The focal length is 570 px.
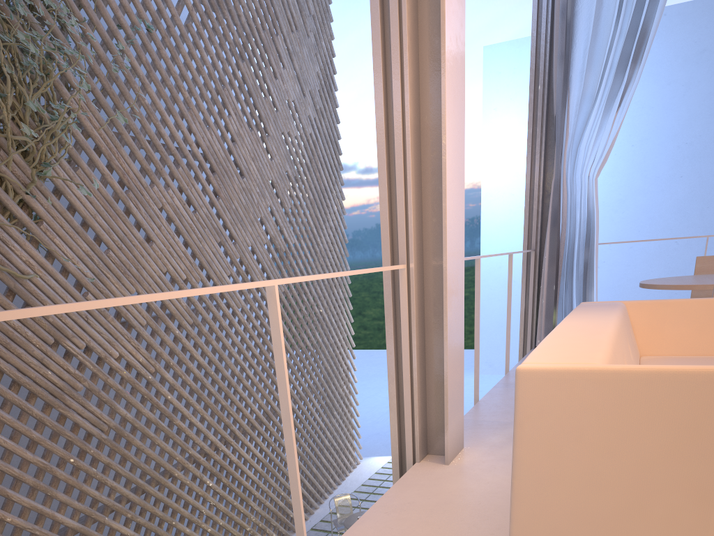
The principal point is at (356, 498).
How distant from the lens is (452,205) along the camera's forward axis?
1.29 m

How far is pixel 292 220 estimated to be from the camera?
13.2 ft

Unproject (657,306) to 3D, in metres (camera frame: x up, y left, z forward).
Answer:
(0.52, -0.81, 1.54)

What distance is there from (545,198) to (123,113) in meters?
1.97

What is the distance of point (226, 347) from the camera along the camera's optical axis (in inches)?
132

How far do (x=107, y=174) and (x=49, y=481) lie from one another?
82.9 inches

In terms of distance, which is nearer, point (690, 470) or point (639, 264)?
point (690, 470)

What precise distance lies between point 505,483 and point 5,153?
2.01 meters

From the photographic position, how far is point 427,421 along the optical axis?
60.4 inches

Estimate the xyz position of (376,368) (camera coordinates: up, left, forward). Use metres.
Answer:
(2.43, -0.36, 10.67)

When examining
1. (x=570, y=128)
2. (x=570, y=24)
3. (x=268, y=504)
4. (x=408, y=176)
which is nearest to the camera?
(x=408, y=176)

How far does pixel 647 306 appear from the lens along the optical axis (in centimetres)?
155

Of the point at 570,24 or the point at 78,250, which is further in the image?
the point at 570,24

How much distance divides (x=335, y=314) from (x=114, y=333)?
271 centimetres

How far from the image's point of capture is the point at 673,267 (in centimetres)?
782

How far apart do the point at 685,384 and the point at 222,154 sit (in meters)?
3.20

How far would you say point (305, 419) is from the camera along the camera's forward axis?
4606 mm

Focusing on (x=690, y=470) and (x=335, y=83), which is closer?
(x=690, y=470)

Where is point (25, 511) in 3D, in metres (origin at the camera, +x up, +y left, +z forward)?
(-0.05, 1.26, 2.18)

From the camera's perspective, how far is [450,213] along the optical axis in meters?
1.28

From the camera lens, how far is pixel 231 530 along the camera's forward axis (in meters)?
3.50

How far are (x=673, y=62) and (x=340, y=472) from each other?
265 inches

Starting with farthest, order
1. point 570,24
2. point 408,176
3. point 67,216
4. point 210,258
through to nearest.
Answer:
point 210,258
point 570,24
point 67,216
point 408,176
